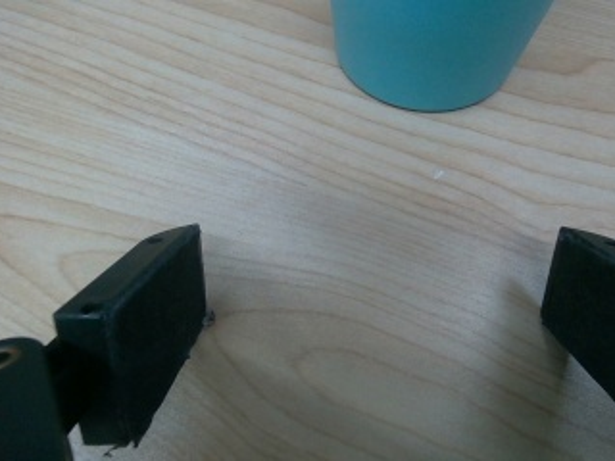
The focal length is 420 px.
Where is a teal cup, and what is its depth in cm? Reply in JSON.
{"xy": [435, 48], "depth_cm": 10.6}
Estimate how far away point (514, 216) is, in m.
0.11
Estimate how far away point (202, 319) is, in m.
0.10
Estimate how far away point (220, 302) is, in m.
0.10
